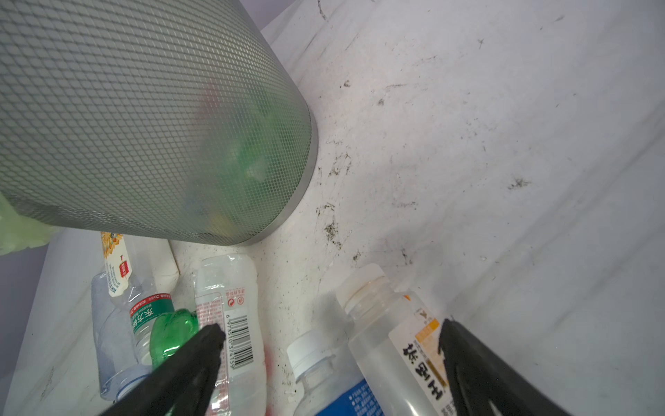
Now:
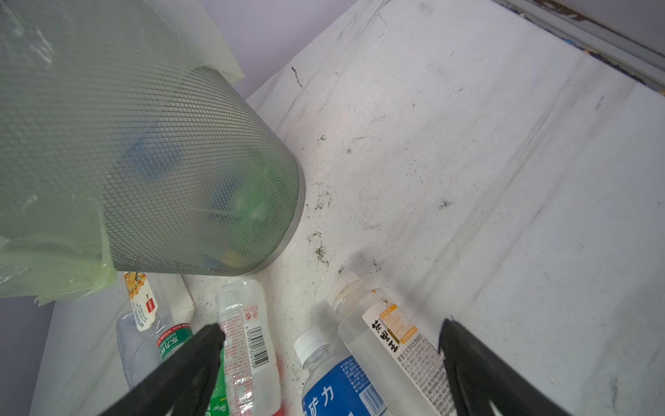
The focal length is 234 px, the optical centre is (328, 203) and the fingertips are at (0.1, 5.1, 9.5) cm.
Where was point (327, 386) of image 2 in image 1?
out of view
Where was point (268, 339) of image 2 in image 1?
[255, 332]
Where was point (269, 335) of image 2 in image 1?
[258, 326]
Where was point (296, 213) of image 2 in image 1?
[304, 176]
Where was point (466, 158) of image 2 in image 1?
[560, 119]
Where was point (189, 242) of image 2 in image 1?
[167, 198]
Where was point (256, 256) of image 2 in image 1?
[250, 225]
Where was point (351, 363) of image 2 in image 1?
[364, 392]
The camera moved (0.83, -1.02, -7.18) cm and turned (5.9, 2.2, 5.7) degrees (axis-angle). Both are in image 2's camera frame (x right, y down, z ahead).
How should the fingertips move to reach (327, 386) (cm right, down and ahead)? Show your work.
Same point in image 1: out of view, so can't triangulate
Depth ≈ 19.0 cm
Right of the camera ≈ -0.1 cm
Down from the camera ≈ 13.9 cm
Offset = (right, down, depth) − fingertips = (-0.1, 13.9, 19.0) − (0.1, 5.1, 9.5) = (-0.2, 8.8, 9.5) cm
Between the fingers? no
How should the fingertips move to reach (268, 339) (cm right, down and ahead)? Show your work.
Same point in image 1: (255, 332)
Lens distortion: small
Without the rotation = (255, 332) rotated by (-5.9, -2.2, -5.7) degrees = (255, 375)
Parallax in y = 375 − 339 = 36 px
Pixels from centre = 375 − 203 = 172 px
Depth = (focal length × move down − pixels from centre × move ahead) / parallax = (234 × (-1.02) − 172 × (-7.18)) / 36 = (-238.68 − (-1234.96)) / 36 = 996.28 / 36 = 27.7 cm
Right of the camera ≈ -7.2 cm
Down from the camera ≈ 15.1 cm
Offset = (right, down, depth) − fingertips = (-7.2, 15.1, 27.7) − (0.1, 5.1, 9.5) = (-7.3, 10.0, 18.2) cm
Between the fingers? no
